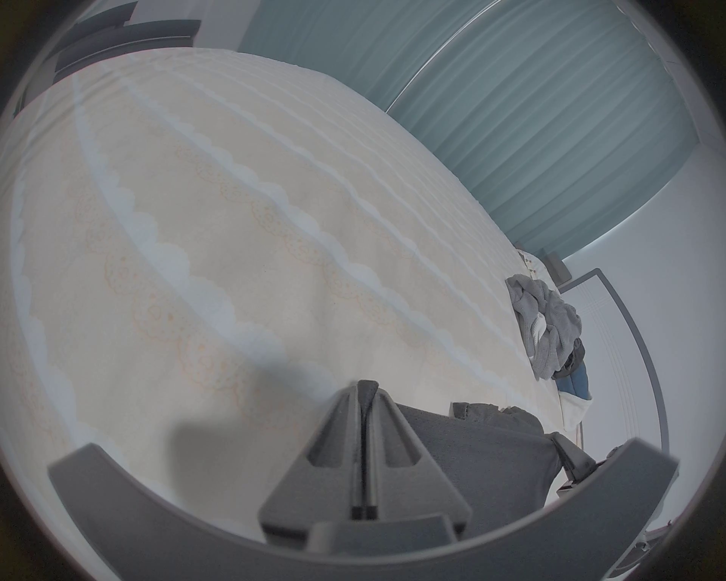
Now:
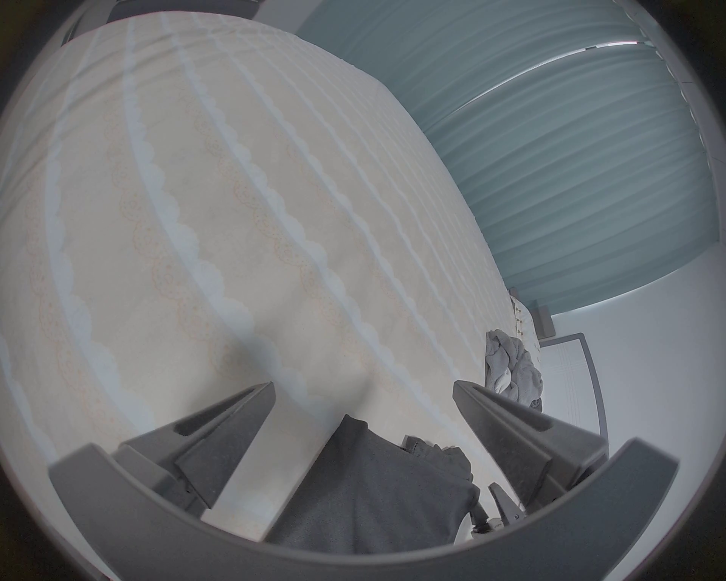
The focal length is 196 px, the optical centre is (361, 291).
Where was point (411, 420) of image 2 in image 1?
[453, 383]
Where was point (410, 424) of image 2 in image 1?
[453, 388]
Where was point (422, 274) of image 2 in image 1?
[415, 217]
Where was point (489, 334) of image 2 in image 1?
[508, 281]
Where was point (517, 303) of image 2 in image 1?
[526, 254]
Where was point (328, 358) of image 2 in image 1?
[309, 305]
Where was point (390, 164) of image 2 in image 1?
[352, 128]
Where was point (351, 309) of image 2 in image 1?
[332, 248]
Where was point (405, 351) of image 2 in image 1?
[419, 295]
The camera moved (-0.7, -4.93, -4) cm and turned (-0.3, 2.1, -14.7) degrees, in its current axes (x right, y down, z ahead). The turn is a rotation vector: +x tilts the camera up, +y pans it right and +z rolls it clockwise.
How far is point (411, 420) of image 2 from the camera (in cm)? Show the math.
Match in image 1: (453, 383)
Lens distortion: too large to triangulate
Depth by eye ≈ 17.6 cm
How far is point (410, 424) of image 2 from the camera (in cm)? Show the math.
Match in image 1: (453, 388)
Lens distortion: too large to triangulate
Depth by eye ≈ 17.4 cm
